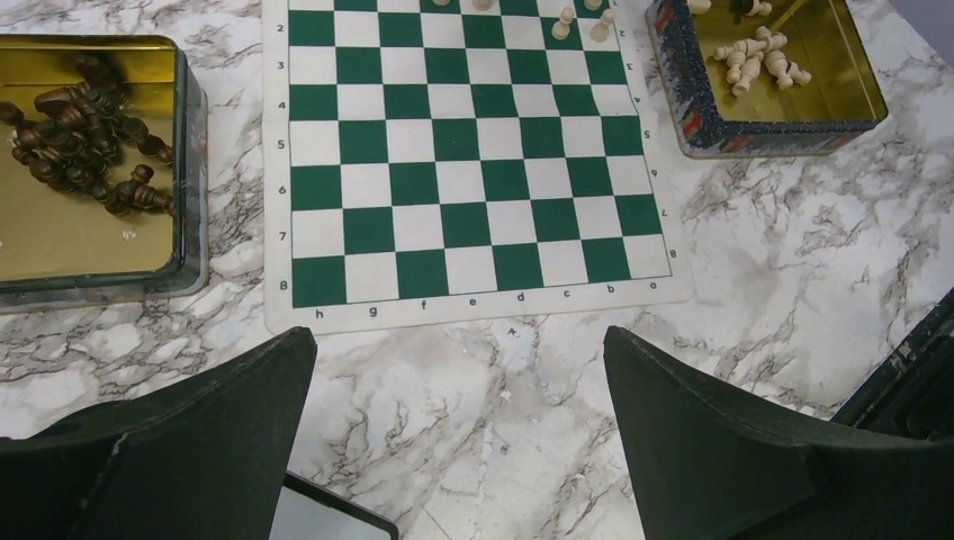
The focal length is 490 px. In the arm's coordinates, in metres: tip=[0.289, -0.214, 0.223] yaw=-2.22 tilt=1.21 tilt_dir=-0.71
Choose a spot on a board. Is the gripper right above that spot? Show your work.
Board: at (468, 196)
Spot straight below the gripper: (420, 397)
Offset right in the picture ≈ 0.032 m
Offset up in the picture ≈ 0.156 m
Picture right, in the arm's axes = (cos(yaw), sin(yaw)) = (cos(-2.22), sin(-2.22)) = (-0.605, -0.797)
Picture up, in the arm's axes = (-sin(yaw), cos(yaw)) = (0.797, -0.605)
Move = offset right × picture right + offset up × picture up = 0.032 × (-0.605, -0.797) + 0.156 × (0.797, -0.605) = (0.105, -0.120) m
New position = tip + move = (0.289, -0.214) + (0.105, -0.120) = (0.394, -0.334) m
Length of the move = √(0.105² + (-0.120)²) = 0.159 m
Lined up (within 0.02 m)? 0.159 ≥ 0.02, so no
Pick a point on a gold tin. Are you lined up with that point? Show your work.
Gold tin: at (84, 255)
Spot straight below the gripper: (420, 397)
Offset right in the picture ≈ -0.231 m
Offset up in the picture ≈ 0.089 m
Picture right, in the arm's axes = (cos(yaw), sin(yaw)) = (cos(-2.22), sin(-2.22)) = (-0.605, -0.797)
Picture up, in the arm's axes = (-sin(yaw), cos(yaw)) = (0.797, -0.605)
Move = offset right × picture right + offset up × picture up = -0.231 × (-0.605, -0.797) + 0.089 × (0.797, -0.605) = (0.211, 0.130) m
New position = tip + move = (0.289, -0.214) + (0.211, 0.130) = (0.500, -0.084) m
Length of the move = √(0.211² + 0.130²) = 0.248 m
Lined up (within 0.02 m)? 0.248 ≥ 0.02, so no
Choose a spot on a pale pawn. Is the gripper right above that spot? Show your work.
Pale pawn: at (601, 30)
Spot straight below the gripper: (420, 397)
Offset right in the picture ≈ 0.154 m
Offset up in the picture ≈ 0.334 m
Picture right, in the arm's axes = (cos(yaw), sin(yaw)) = (cos(-2.22), sin(-2.22)) = (-0.605, -0.797)
Picture up, in the arm's axes = (-sin(yaw), cos(yaw)) = (0.797, -0.605)
Move = offset right × picture right + offset up × picture up = 0.154 × (-0.605, -0.797) + 0.334 × (0.797, -0.605) = (0.173, -0.325) m
New position = tip + move = (0.289, -0.214) + (0.173, -0.325) = (0.462, -0.539) m
Length of the move = √(0.173² + (-0.325)²) = 0.368 m
Lined up (within 0.02 m)? 0.368 ≥ 0.02, so no
